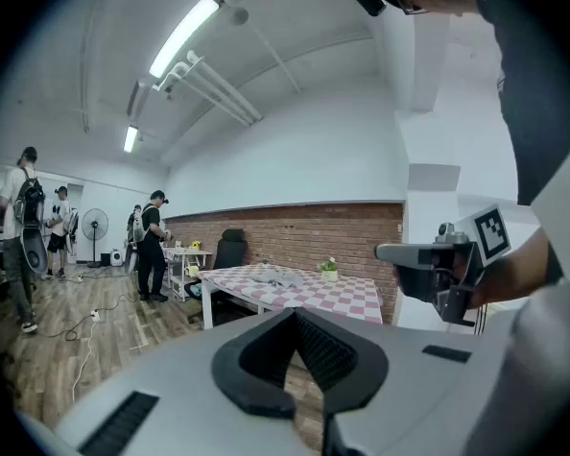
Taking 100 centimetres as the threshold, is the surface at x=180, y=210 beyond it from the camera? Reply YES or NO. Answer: YES
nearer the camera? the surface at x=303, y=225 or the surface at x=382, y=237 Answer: the surface at x=382, y=237
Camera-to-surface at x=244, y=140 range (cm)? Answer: approximately 202 centimetres
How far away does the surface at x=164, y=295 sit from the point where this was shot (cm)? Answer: approximately 188 centimetres
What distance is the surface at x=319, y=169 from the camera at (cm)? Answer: approximately 134 centimetres
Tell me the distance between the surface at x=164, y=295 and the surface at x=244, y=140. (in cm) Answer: approximately 281 centimetres
